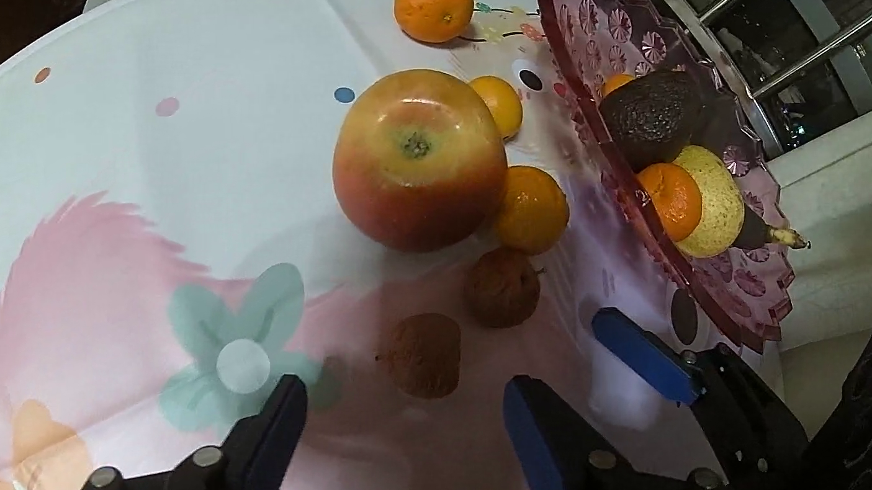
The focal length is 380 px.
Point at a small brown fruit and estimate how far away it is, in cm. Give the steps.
Location: (501, 289)
Opposite edges: (484, 254), (519, 324)
Apparent span = sqrt((519 - 484)**2 + (324 - 254)**2) = 78 px
True span ~ 3.3 cm
Distance from the camera = focal length * true span / apparent span = 380 * 3.3 / 78 = 16.1 cm
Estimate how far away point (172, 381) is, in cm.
12.6
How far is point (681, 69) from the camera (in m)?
0.225
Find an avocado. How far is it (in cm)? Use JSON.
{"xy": [650, 115], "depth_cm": 16.3}
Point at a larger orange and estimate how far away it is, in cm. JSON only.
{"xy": [432, 6], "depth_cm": 16.6}
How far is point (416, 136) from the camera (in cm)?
11.7
